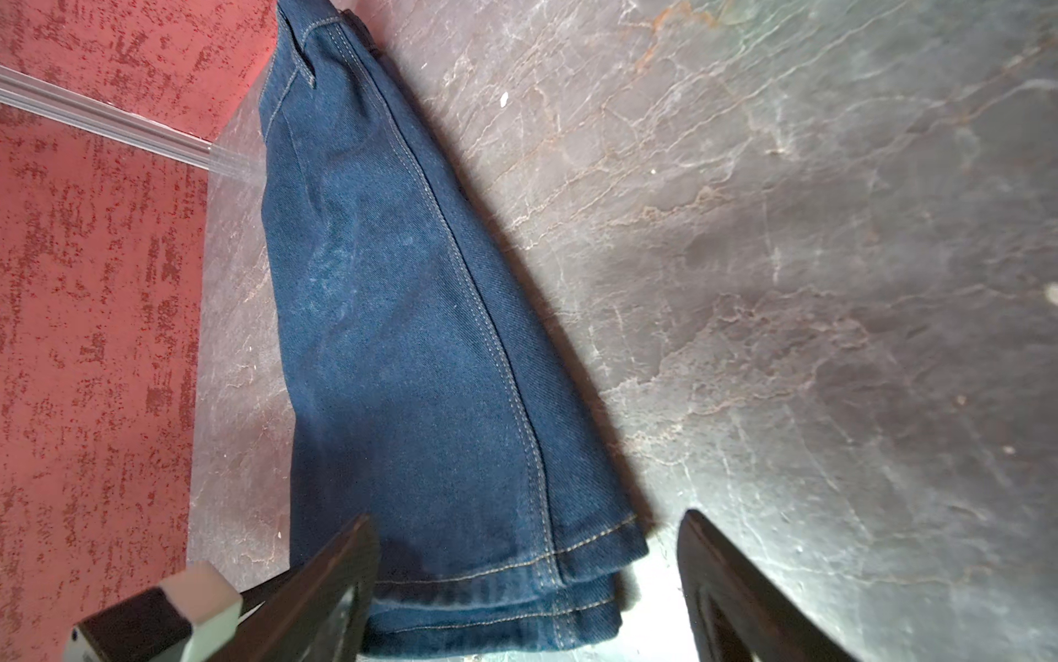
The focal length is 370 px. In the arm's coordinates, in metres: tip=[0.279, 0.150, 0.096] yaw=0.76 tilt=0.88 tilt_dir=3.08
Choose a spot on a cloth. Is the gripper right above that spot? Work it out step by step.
Cloth: at (446, 437)
Going straight down, the gripper lands at: (644, 469)
Gap right in the picture ≈ -0.118 m
Gap up in the picture ≈ 0.004 m
Picture right, in the arm's axes = (cos(yaw), sin(yaw)) = (cos(0.76), sin(0.76)) = (0.725, 0.689)
Picture up, in the arm's axes = (-sin(yaw), cos(yaw)) = (-0.689, 0.725)
Move = gap right × picture right + gap up × picture up = -0.118 × (0.725, 0.689) + 0.004 × (-0.689, 0.725) = (-0.088, -0.078) m
Goal = tip + move = (0.279, 0.150) + (-0.088, -0.078) = (0.191, 0.072) m
Length of the move = √((-0.088)² + (-0.078)²) = 0.118 m
Lined up (within 0.02 m)? 0.118 ≥ 0.02, so no
